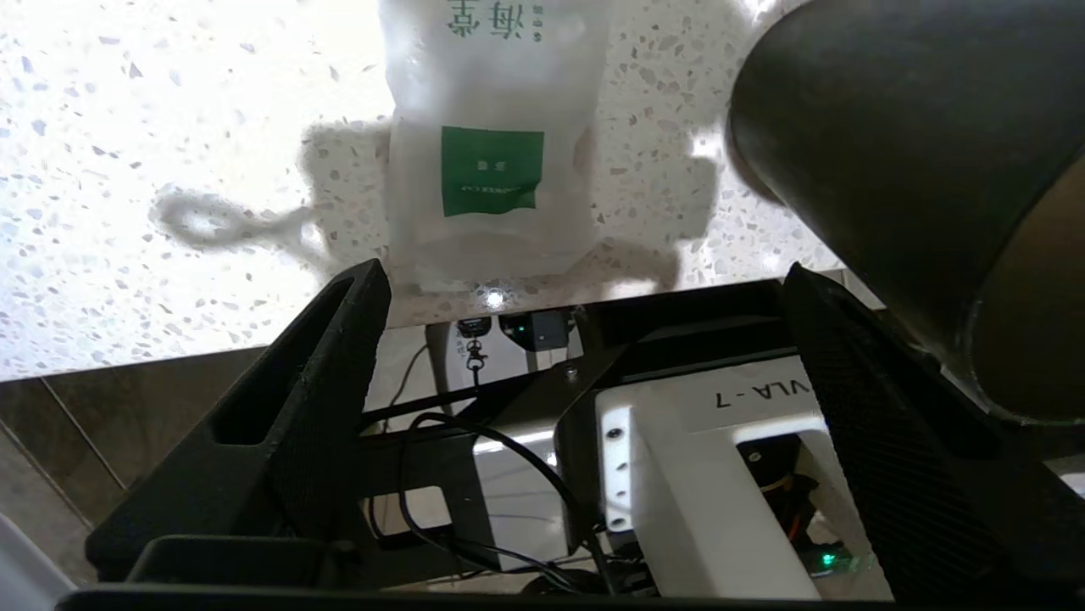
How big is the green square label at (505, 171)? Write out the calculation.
Real size ≈ 2.9 cm
Edges: (442, 171), (541, 171)
Size in the image = 541 - 442 = 99 px
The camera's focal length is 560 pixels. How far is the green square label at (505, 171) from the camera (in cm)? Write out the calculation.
Distance from the camera = focal length * real size / size in the image = 560 * 2.9 / 99 = 16.4 cm
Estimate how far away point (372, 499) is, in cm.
37.8
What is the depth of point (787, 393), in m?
0.352
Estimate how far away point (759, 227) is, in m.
0.211
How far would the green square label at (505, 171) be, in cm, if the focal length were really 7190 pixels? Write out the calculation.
Distance from the camera = focal length * real size / size in the image = 7190 * 2.9 / 99 = 210.6 cm
